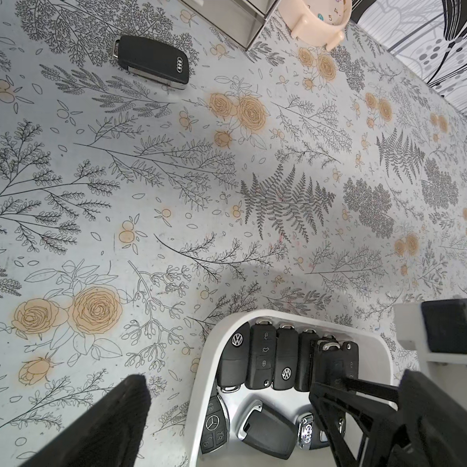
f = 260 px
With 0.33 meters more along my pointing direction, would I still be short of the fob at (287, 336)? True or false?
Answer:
false
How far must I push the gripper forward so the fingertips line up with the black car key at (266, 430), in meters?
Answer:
The remaining forward travel before the fingers are even with the black car key at (266, 430) is 0.104 meters.
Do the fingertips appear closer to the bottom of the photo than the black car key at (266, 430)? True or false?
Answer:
False.
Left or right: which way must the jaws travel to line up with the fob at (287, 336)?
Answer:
In the photo, the fob at (287, 336) is found to the right of the gripper.
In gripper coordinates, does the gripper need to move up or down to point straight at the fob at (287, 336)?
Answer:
To aim directly at the fob at (287, 336), the end effector must shift, in its own frame, down.
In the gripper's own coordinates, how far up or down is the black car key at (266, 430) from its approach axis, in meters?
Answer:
For the arm to point straight at the black car key at (266, 430), its up/down shift in the gripper's frame is 0.221 meters down.
